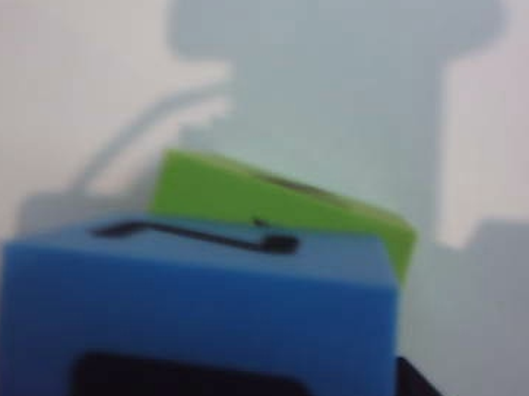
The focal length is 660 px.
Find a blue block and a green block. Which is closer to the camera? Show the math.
Blue block: at (189, 361), depth ≈ 8.2 cm
Green block: at (290, 205), depth ≈ 13.2 cm
Compare the depths: 8.2 < 13.2
Closer: blue block
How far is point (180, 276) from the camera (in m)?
0.082
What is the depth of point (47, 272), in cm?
8.6
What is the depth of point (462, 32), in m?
0.168
